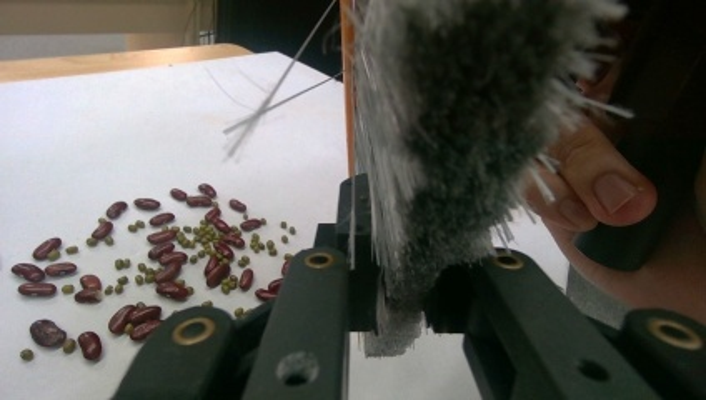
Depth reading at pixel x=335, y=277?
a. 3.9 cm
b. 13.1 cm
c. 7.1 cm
c.

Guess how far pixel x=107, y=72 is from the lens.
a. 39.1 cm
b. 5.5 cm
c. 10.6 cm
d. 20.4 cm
a.

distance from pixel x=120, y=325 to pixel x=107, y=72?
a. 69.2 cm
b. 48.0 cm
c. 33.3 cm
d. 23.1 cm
c.

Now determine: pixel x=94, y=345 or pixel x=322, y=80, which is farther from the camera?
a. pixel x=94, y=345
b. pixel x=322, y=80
b.

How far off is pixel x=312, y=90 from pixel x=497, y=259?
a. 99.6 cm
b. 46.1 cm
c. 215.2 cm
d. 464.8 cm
b.

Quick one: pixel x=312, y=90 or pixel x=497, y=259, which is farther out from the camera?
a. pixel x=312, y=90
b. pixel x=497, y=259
a.

